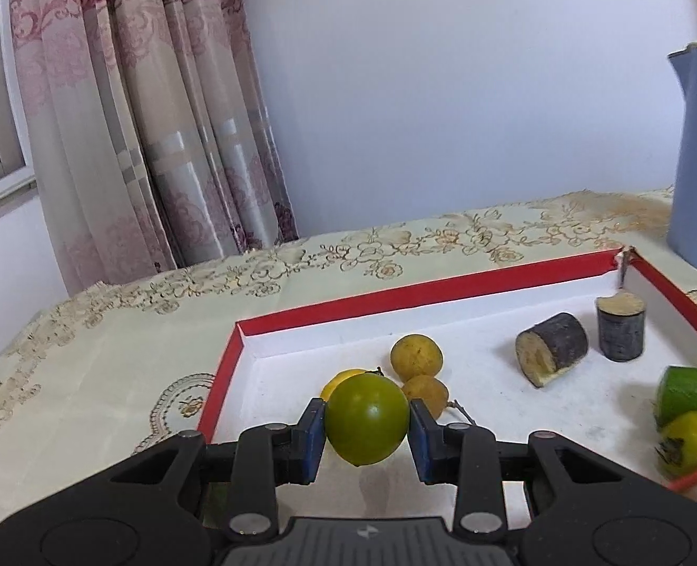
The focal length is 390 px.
Q: distance between the surface at (x=429, y=204) and the surface at (x=552, y=273), in centimetres? Round it. 84 cm
From this vantage point, how far off is the surface at (x=275, y=157), in centimetres? Round it. 115 cm
closest to cam between the surface at (x=552, y=273) and the surface at (x=500, y=163)? The surface at (x=552, y=273)
how far apart the surface at (x=275, y=157) and the surface at (x=124, y=379)
Answer in centimetres. Round it. 97 cm
the camera and the surface at (x=124, y=379) more than 20 cm apart? Yes
Determine the distance from the surface at (x=274, y=145) to the surface at (x=500, y=163). Answer in centimetres. Round it. 66 cm
Need the farther of the surface at (x=274, y=145) and the surface at (x=47, y=220) from the camera. The surface at (x=274, y=145)
